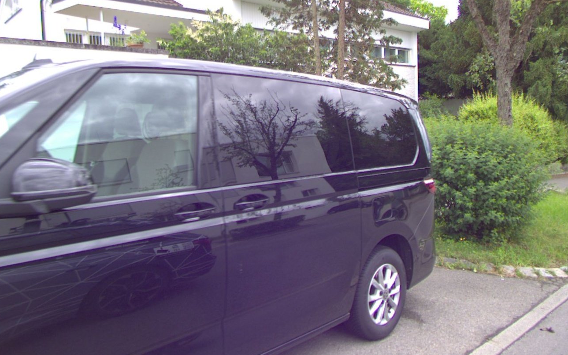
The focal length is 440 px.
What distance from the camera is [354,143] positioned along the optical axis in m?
3.12

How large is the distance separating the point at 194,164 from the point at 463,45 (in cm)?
2308

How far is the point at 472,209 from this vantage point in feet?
18.7

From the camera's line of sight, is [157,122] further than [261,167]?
No

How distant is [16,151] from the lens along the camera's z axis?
1594 mm

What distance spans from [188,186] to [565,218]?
6.64 metres

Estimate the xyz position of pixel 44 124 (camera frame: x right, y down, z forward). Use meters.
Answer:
(-0.97, -0.20, 1.68)

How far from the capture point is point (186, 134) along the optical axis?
2.05 meters

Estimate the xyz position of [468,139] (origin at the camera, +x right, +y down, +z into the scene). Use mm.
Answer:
(2355, -489, 5828)

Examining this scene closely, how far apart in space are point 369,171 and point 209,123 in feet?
4.61

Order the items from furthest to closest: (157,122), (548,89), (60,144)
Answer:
1. (548,89)
2. (157,122)
3. (60,144)

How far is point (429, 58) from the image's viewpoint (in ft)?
87.1

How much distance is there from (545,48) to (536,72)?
67.1 inches

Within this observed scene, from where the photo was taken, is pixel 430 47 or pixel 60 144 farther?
pixel 430 47

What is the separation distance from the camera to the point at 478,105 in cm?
1468

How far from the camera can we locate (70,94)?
1788 millimetres

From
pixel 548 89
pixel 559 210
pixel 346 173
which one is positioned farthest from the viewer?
pixel 548 89

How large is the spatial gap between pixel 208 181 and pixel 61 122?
1785 mm

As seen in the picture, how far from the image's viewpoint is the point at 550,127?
56.6ft

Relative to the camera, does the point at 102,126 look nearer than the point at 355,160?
No

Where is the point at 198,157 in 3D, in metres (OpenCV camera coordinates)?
(-0.44, -0.10, 2.21)

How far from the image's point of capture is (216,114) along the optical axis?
2221 millimetres

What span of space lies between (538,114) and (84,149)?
16.5 metres
